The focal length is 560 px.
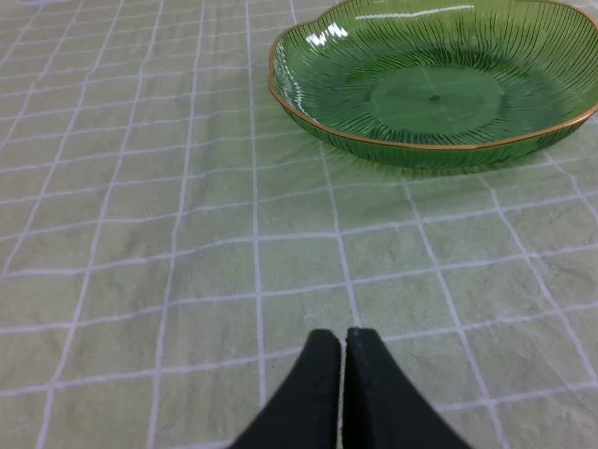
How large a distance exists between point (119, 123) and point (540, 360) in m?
0.356

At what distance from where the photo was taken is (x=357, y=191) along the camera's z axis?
0.358 m

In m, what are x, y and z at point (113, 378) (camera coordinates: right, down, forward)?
(-0.087, 0.073, 0.272)

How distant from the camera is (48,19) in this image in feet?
2.146

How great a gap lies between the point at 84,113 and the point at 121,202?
13.9cm

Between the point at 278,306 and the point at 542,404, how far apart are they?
133 mm

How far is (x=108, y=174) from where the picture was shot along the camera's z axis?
15.92 inches

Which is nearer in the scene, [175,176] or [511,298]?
[511,298]

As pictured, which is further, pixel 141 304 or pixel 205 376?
pixel 141 304

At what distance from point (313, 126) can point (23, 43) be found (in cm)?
40.2

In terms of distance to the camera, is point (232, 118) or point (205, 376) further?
point (232, 118)

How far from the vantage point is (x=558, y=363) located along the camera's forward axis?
0.810ft

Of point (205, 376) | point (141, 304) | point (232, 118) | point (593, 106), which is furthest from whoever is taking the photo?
point (232, 118)

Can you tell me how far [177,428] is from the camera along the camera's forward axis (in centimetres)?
24.7

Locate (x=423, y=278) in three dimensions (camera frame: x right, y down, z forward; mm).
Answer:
(66, 29, 296)

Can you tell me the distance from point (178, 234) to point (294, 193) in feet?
0.253

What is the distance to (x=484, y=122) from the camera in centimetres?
40.2

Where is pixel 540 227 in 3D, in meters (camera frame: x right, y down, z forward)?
(0.137, 0.002, 0.313)

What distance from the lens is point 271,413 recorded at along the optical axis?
82mm

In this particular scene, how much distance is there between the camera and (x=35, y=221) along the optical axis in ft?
1.221

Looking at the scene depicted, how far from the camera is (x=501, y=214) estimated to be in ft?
1.069

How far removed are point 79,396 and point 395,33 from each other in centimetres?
38.0

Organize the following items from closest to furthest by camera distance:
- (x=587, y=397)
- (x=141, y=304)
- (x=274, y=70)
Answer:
(x=587, y=397)
(x=141, y=304)
(x=274, y=70)
